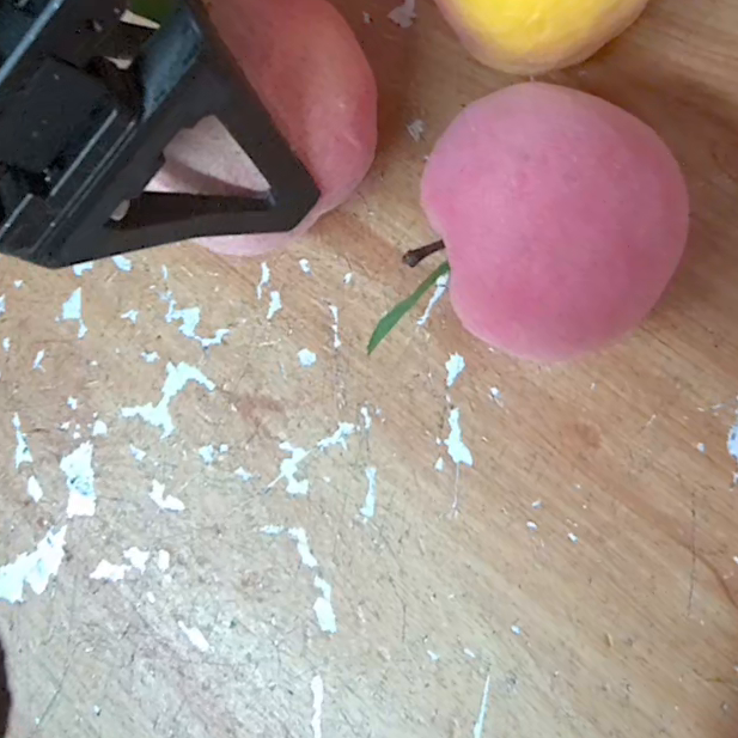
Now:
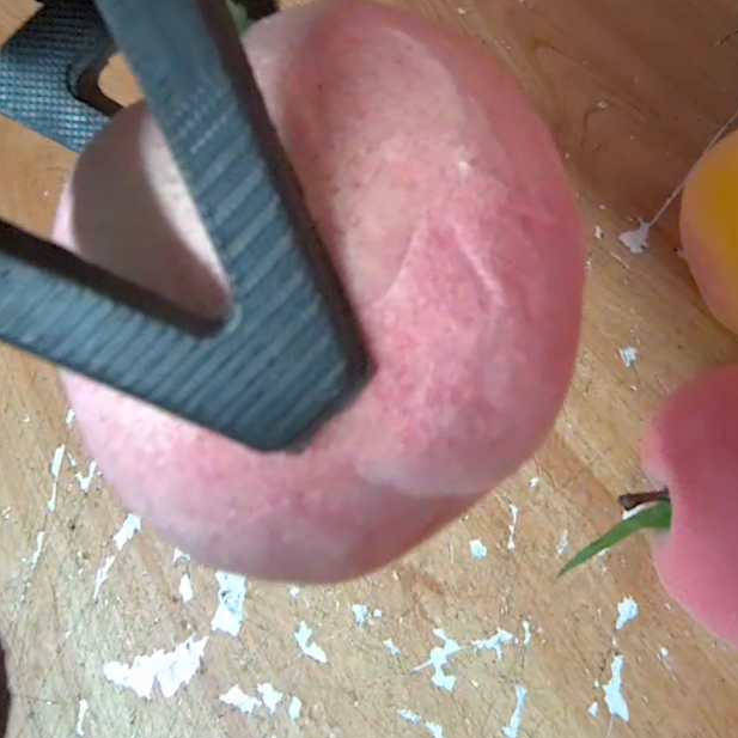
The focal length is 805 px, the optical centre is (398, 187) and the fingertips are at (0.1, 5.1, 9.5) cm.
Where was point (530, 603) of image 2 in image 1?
[365, 390]
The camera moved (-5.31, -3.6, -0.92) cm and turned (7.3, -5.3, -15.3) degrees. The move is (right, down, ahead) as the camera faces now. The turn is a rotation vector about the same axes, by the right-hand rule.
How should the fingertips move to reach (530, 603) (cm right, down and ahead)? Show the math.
Match in image 1: (365, 390)
Lens distortion: small
Corrected for the turn = (365, 390) rotated by (-7.3, 5.3, 15.3) degrees = (370, 495)
Shift in x = 370 − 530 = -160 px
Pixels from centre = 370 − 398 = -28 px
Depth = (focal length × move right − pixels from centre × move ahead) / shift = (805 × (-5.31) − (-28) × (-0.92)) / (-160) = (-4274.55 − 25.76) / (-160) = -4300.31 / (-160) = 26.9 cm
Right of the camera ≈ 4.4 cm
Down from the camera ≈ 13.0 cm
Offset = (right, down, depth) − fingertips = (4.4, 13.0, 26.9) − (0.1, 5.1, 9.5) = (4.3, 7.9, 17.4) cm
Between the fingers? no
